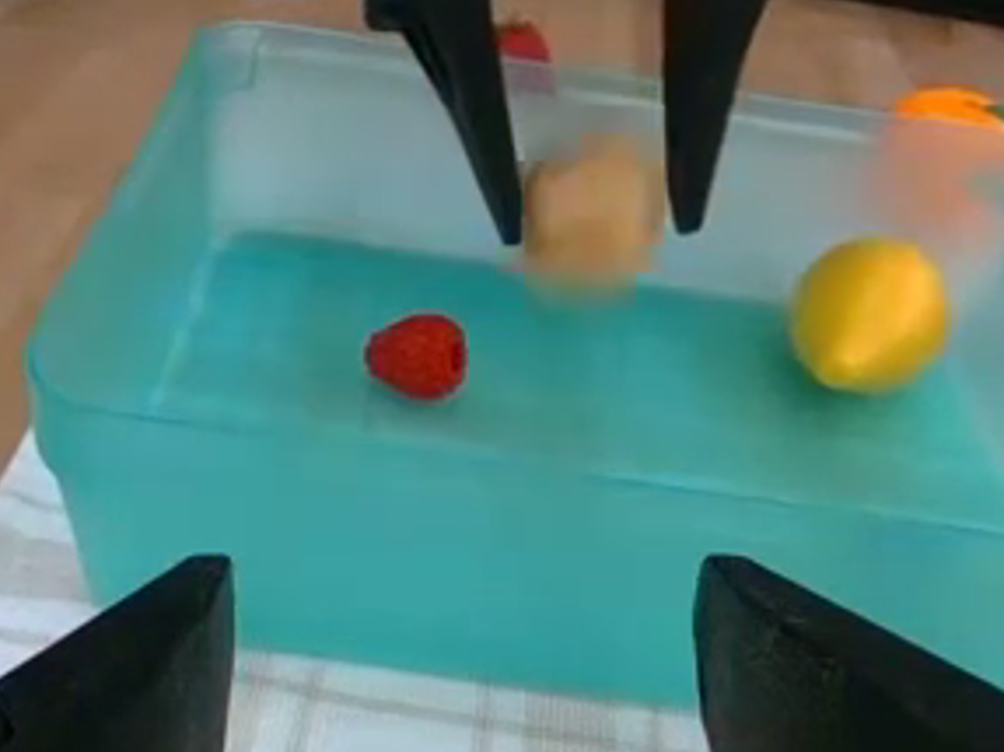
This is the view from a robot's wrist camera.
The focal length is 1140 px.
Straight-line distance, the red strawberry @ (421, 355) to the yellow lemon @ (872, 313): 13 cm.
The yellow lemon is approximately 4 cm in width.
